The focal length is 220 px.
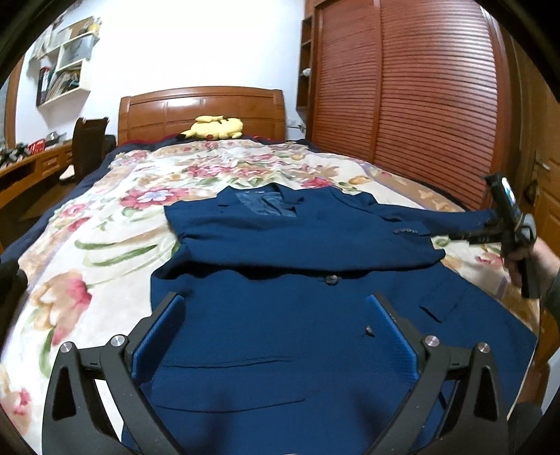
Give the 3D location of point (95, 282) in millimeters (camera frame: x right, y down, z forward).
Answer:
(-261, 69, 229)

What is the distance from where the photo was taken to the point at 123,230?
1.179ft

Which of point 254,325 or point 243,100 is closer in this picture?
point 254,325

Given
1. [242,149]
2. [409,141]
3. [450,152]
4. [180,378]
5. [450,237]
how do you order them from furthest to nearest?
[242,149] > [409,141] > [450,152] > [450,237] > [180,378]

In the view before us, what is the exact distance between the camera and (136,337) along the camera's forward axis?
0.066m

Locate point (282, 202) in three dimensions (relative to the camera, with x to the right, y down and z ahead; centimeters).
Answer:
(1.7, -7.5, 48.9)

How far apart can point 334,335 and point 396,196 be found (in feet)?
1.828

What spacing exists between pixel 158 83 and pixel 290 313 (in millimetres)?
1900

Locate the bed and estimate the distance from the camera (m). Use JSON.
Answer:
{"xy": [105, 252], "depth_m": 0.291}

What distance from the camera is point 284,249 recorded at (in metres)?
0.318

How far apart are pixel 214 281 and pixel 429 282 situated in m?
0.310

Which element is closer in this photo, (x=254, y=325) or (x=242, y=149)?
(x=254, y=325)

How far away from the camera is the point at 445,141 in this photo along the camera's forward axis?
597 mm

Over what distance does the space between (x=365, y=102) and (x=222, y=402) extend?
130.4cm

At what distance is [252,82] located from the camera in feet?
4.958

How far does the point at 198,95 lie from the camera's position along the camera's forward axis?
137.3 centimetres

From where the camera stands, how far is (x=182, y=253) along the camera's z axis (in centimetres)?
26.0

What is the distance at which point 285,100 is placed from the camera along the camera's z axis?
5.525ft
